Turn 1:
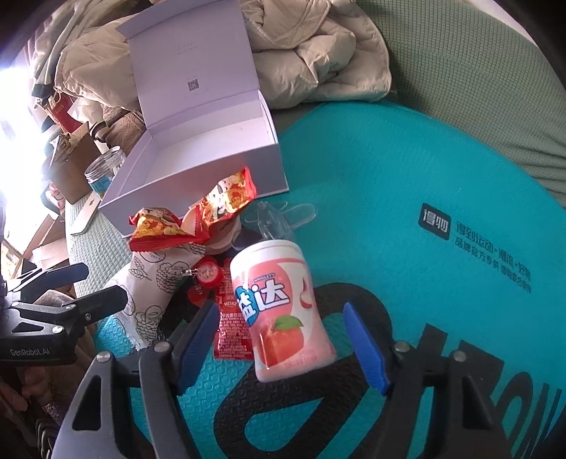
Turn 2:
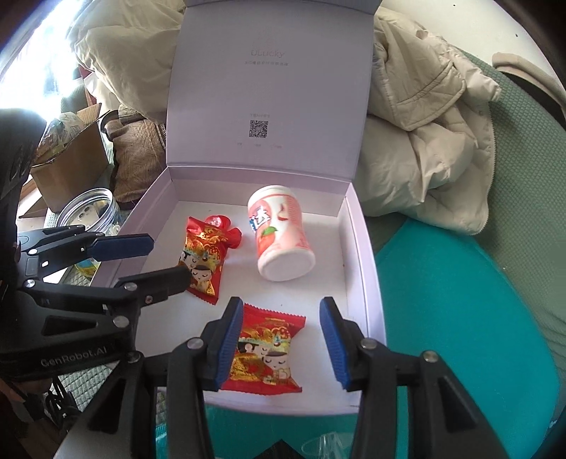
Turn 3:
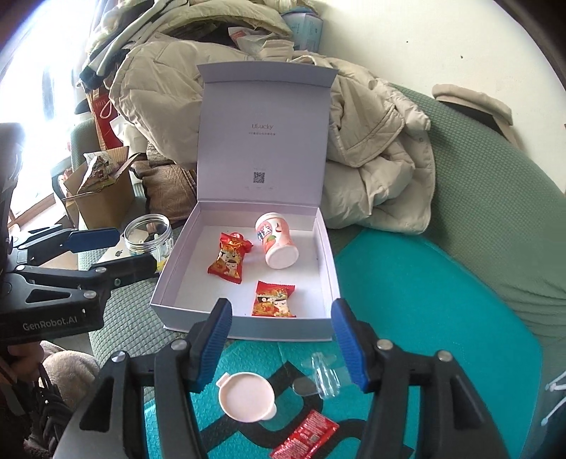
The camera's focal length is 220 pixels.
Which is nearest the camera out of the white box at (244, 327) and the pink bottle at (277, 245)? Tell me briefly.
The white box sits closer.

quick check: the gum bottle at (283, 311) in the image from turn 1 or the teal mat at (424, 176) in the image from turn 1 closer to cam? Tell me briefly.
The gum bottle, it seems.

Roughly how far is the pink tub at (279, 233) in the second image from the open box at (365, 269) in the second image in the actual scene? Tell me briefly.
I'd say 0.077 m.

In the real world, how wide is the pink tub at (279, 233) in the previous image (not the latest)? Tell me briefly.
Something like 0.044 m.

